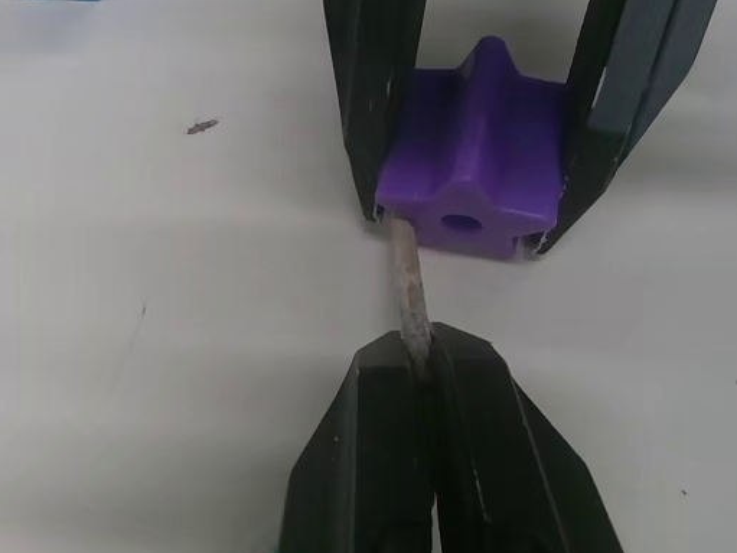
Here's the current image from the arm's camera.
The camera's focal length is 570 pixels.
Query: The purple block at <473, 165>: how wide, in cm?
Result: 2.9
